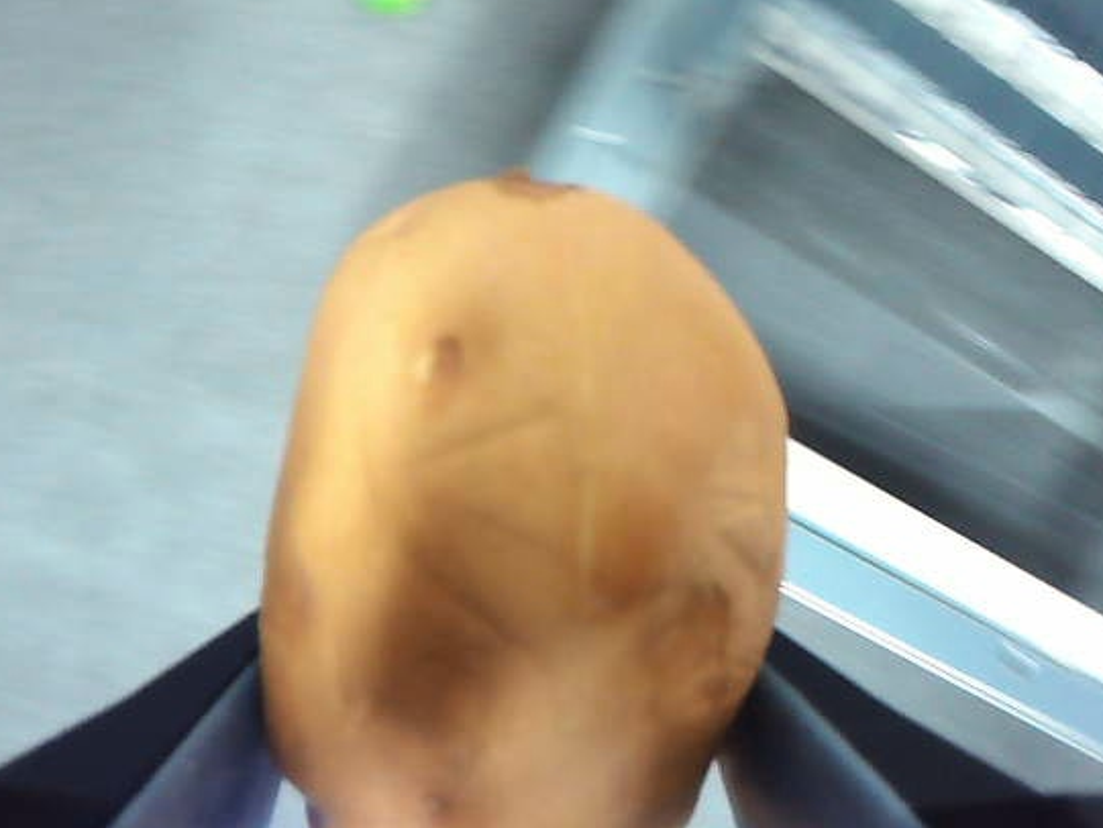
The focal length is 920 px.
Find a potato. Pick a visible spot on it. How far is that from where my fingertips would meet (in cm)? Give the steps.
Where the fingertips would meet: pixel (512, 613), depth: about 13.4 cm
Potato: pixel (529, 604), depth: about 8.7 cm
Ahead = object depth - fingertip depth = 8.7 - 13.4 = -4.7 cm
Right of the fingertips: about 0.2 cm
Down from the fingertips: about -1.0 cm
Distance = sqrt(ahead^2 + right^2 + down^2) = sqrt((-4.7)^2 + 0.2^2 + (-1.0)^2) = 4.8 cm
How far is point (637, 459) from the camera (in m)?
0.086
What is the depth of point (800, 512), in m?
0.311
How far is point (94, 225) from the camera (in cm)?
26.1
